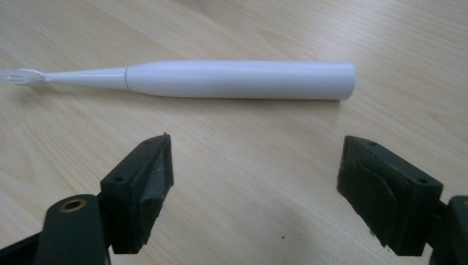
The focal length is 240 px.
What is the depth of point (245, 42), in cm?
20.3
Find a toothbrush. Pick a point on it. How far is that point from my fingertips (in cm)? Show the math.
Where the fingertips would meet: pixel (252, 146), depth ≈ 11.2 cm
Toothbrush: pixel (221, 80), depth ≈ 15.8 cm
Ahead = object depth − fingertip depth = 15.8 − 11.2 = 4.6 cm
Right of the fingertips ≈ -1.7 cm
Down from the fingertips ≈ -4.1 cm
Total distance = √(ahead² + right² + down²) = √(4.6² + (-1.7)² + (-4.1)²) = 6.4 cm
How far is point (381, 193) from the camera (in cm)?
7.5
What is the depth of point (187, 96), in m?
0.17
